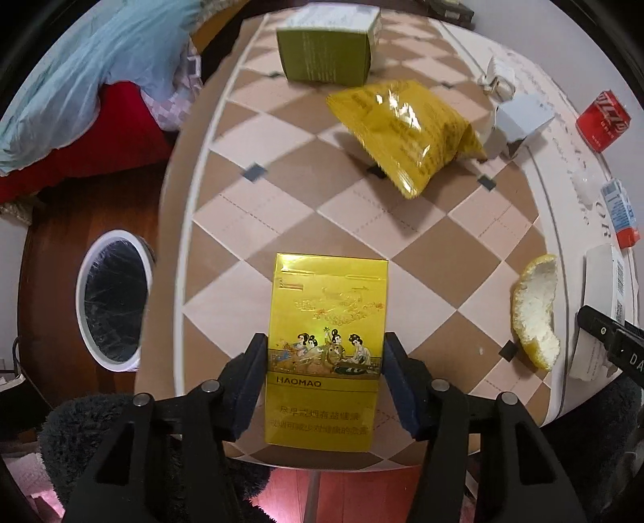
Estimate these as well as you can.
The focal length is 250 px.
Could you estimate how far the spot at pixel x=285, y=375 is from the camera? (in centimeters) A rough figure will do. 11
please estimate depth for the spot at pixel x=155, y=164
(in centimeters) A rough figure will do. 68
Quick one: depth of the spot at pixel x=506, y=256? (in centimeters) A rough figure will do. 14
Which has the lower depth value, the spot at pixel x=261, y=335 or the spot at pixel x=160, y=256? spot at pixel x=261, y=335
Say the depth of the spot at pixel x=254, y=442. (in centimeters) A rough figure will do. 12
